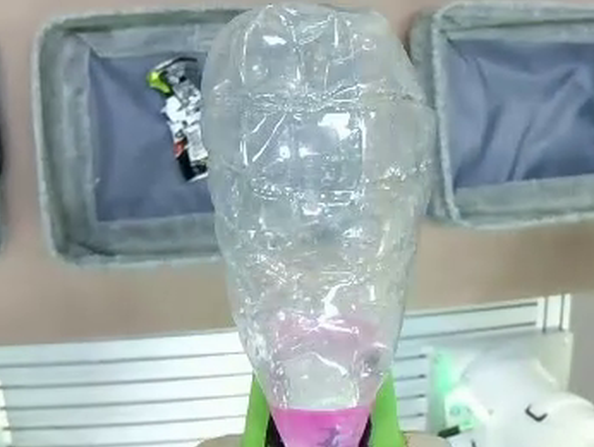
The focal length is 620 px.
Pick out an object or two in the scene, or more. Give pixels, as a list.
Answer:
- clear plastic bottle [315,214]

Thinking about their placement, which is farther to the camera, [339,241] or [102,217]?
[102,217]

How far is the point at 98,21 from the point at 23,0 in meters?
0.114

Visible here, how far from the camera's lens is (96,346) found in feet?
2.448

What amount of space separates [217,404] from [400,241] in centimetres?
72.5

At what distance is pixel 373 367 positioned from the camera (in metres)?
0.117

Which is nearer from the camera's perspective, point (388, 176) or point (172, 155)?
point (388, 176)

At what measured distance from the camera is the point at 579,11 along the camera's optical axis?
0.581m

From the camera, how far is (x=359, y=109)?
107mm

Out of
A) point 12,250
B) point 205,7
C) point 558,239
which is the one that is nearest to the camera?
point 205,7

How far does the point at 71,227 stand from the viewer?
56.3 cm

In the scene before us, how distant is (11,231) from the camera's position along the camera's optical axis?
1.890ft

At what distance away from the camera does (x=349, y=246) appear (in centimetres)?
11.0

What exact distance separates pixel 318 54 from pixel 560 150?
0.634 m

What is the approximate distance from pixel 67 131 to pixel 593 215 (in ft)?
1.730

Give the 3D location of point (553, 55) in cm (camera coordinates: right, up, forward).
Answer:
(28.9, 19.0, 64.6)

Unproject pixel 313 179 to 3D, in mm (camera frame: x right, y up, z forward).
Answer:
(3, 7, 106)

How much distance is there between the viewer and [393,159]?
0.110m
